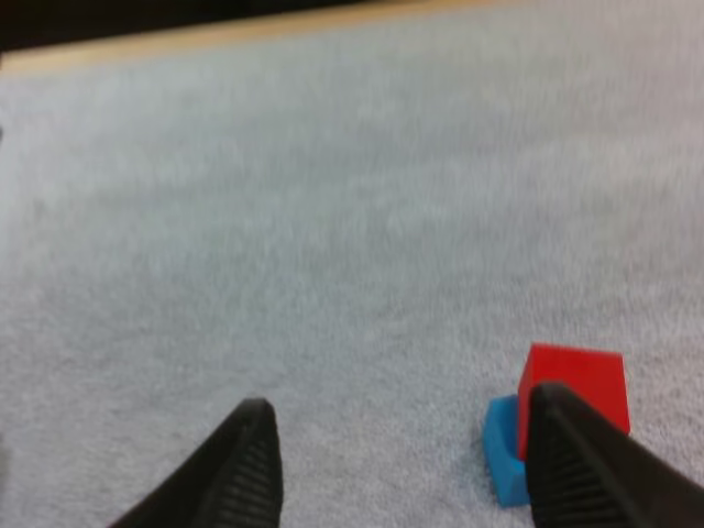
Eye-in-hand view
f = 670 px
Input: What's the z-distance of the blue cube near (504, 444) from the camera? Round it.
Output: Maybe 11 in.
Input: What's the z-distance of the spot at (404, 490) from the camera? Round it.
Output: Maybe 13 in.
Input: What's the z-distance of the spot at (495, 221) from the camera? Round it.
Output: Maybe 17 in.
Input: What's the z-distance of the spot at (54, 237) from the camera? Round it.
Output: Maybe 19 in.
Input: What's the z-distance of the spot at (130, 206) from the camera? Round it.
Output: Maybe 19 in.
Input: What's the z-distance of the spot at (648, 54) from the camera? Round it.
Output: Maybe 22 in.
